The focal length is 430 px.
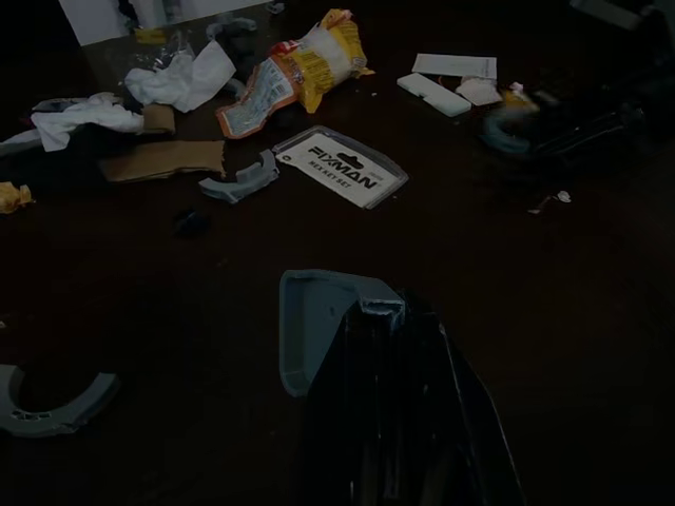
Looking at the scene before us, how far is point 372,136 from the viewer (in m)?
0.383

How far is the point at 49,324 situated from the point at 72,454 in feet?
0.292

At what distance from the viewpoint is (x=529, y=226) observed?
0.974ft

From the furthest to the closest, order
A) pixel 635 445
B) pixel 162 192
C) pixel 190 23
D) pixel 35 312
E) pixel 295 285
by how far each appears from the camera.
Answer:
pixel 190 23 > pixel 162 192 > pixel 35 312 > pixel 635 445 > pixel 295 285

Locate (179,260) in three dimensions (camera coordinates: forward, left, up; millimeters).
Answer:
(285, 110, -7)

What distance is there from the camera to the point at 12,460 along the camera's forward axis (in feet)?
0.644

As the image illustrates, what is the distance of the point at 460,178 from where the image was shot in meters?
0.337

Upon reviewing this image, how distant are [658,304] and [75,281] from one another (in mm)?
360

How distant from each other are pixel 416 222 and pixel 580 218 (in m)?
0.116

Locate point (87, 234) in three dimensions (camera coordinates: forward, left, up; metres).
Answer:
(0.307, 0.187, 0.012)

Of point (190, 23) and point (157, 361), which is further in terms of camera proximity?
point (190, 23)

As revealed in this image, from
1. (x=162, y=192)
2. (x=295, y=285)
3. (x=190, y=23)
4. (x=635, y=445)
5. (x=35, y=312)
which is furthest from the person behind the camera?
(x=190, y=23)

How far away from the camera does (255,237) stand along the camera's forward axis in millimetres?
299

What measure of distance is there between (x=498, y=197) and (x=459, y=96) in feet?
0.513

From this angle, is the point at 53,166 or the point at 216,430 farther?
the point at 53,166

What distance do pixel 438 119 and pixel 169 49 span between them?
31.9cm

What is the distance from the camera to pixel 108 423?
208 mm

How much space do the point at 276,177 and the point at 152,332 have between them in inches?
6.17

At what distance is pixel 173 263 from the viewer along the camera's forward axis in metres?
0.283

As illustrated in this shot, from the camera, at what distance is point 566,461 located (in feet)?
0.619

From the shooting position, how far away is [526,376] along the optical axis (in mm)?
217

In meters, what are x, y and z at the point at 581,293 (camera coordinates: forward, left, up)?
(0.255, -0.142, -0.026)
